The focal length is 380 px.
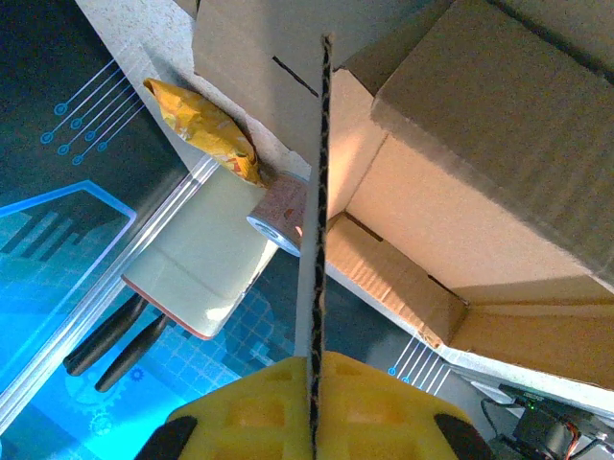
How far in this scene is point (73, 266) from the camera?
720 millimetres

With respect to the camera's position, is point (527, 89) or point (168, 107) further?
point (168, 107)

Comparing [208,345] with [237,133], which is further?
[208,345]

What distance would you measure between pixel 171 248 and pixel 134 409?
565 mm

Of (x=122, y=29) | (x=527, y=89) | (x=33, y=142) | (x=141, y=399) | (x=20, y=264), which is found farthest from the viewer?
(x=141, y=399)

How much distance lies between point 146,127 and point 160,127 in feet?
0.129

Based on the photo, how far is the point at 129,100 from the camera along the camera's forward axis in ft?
1.867

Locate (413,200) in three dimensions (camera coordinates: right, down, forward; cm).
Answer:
(7.6, -2.4, 27.0)

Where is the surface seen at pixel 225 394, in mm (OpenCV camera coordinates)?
(-15, 30, 70)

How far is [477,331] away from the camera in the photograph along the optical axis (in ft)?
1.068

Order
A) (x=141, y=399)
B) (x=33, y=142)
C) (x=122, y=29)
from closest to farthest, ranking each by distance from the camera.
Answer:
(x=122, y=29) < (x=33, y=142) < (x=141, y=399)

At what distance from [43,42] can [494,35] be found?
472 mm

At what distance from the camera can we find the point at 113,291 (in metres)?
0.846

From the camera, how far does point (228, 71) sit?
0.284 metres

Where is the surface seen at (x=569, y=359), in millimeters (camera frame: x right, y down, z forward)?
(144, 70, 206)

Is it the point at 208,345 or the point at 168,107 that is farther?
the point at 208,345

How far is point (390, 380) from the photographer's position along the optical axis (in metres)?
0.075

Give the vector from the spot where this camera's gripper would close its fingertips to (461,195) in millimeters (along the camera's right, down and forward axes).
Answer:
(90, -58, 130)

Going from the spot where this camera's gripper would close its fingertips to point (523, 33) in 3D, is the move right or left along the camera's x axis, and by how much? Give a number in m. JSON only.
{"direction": "right", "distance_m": 0.067}

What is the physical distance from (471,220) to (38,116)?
1.646 feet

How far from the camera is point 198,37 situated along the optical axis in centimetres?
27.1

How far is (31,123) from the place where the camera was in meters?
0.450

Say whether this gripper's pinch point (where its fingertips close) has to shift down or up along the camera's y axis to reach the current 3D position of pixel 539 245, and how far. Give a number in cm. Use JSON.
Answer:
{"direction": "up", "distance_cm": 2.8}

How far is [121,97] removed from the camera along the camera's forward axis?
0.549 meters

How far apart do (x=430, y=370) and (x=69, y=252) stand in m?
0.794

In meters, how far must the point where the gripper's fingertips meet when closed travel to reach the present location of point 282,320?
0.797

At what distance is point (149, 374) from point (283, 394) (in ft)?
2.893
